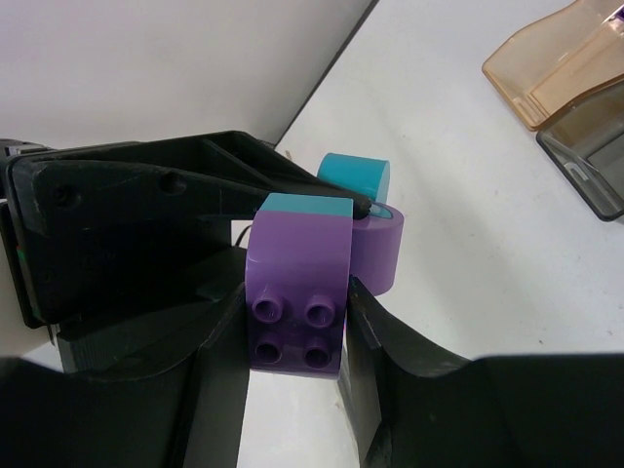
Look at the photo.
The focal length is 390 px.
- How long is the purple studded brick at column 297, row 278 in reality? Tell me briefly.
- Looks like 6.2 centimeters.
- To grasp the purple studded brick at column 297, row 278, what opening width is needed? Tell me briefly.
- Around 3.2 centimeters across.
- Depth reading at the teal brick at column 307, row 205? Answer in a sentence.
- The depth is 13.2 centimeters.
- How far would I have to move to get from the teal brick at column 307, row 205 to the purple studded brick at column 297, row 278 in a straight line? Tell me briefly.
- Somewhere around 2.7 centimeters.
